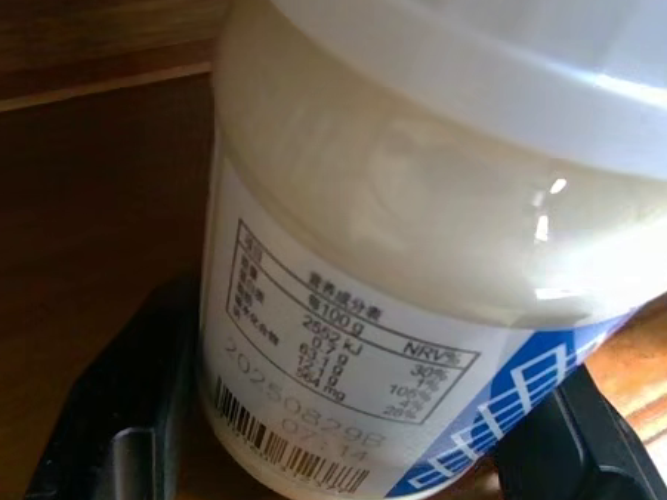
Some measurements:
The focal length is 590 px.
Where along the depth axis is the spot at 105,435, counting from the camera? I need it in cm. 6.5 cm
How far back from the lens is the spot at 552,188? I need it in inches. 2.0 in
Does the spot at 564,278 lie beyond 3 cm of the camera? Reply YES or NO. YES
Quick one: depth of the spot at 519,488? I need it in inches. 3.4 in
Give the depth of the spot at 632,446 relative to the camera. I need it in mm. 75 mm
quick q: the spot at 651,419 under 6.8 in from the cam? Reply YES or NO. YES
